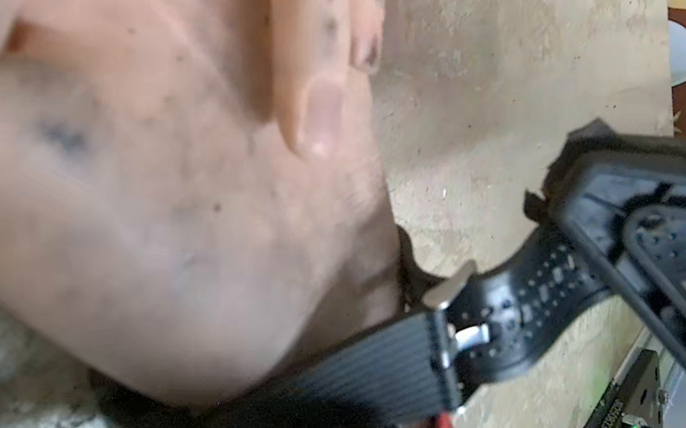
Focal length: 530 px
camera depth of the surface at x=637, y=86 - 40.5 cm
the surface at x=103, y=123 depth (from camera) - 6.7 cm
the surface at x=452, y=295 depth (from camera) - 9.7 cm
